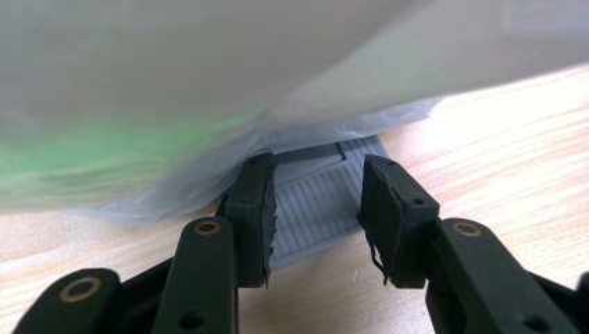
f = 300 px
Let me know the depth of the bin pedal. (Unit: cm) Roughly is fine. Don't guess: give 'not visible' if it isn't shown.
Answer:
Estimated at 11 cm.
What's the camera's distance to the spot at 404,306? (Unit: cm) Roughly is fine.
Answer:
11 cm or so.
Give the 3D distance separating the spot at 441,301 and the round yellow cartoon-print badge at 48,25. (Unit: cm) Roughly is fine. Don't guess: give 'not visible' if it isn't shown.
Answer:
not visible
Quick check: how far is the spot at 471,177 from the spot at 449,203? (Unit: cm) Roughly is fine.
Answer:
My estimate is 2 cm.
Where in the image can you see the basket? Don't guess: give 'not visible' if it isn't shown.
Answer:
not visible
